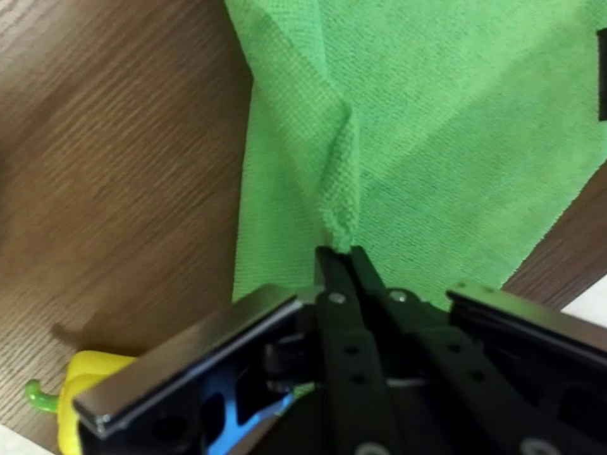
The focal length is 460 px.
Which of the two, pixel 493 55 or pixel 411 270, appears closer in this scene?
pixel 493 55

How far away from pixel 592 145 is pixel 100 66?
26.7 cm

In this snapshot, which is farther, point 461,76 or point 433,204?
point 433,204

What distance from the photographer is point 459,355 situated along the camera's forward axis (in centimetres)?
9.6

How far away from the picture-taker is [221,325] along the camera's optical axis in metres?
0.109

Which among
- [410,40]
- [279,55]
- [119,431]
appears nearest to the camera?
[119,431]

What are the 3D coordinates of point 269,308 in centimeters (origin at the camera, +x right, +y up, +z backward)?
(-0.9, -2.0, -11.6)

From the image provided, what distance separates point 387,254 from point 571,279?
0.139 metres

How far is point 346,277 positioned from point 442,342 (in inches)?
1.69

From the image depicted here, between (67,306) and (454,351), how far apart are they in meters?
0.213

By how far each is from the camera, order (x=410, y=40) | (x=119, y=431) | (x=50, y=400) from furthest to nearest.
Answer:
(x=50, y=400) > (x=410, y=40) > (x=119, y=431)

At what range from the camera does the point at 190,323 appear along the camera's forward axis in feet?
0.863

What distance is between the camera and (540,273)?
311 mm

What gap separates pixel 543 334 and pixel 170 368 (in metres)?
0.082

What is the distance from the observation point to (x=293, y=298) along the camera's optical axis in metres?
0.121

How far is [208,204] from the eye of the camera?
23.9 centimetres

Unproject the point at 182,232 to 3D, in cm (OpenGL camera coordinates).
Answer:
(-6.4, -0.3, -24.2)

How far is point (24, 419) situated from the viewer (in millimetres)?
262

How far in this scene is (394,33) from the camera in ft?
0.737

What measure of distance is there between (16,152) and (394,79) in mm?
184

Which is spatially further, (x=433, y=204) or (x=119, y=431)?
(x=433, y=204)

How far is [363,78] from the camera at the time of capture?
0.228m

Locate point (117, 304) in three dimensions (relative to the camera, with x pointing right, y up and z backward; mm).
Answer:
(-102, -43, -248)
